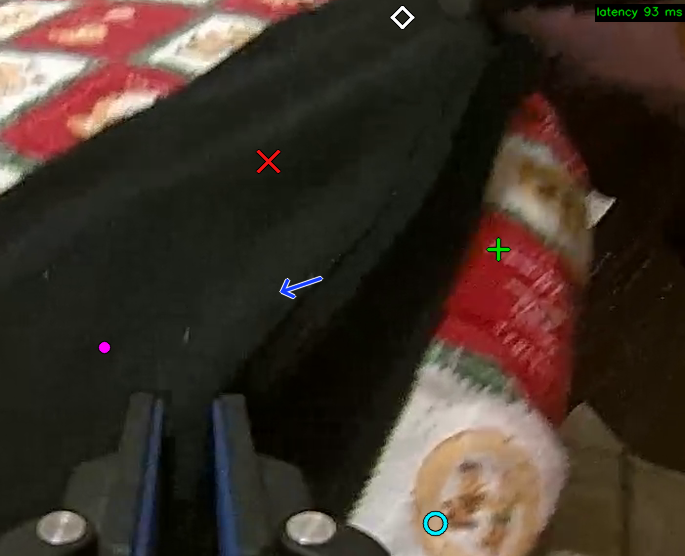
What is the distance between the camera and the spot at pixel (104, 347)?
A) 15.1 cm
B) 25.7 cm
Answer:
A)
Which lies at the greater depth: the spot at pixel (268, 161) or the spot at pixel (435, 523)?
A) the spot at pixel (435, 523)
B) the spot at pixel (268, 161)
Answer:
B)
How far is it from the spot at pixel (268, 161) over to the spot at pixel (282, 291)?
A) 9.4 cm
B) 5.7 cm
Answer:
B)
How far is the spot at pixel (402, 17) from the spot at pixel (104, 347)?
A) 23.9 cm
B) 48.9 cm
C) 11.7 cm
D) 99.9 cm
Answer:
A)
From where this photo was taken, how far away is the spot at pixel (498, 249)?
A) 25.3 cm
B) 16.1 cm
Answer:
A)
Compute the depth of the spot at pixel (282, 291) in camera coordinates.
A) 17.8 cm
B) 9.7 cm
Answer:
A)
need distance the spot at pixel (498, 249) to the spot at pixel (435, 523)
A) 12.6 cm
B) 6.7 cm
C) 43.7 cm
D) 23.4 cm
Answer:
A)
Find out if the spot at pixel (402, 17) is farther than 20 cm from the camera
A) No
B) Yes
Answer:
B)
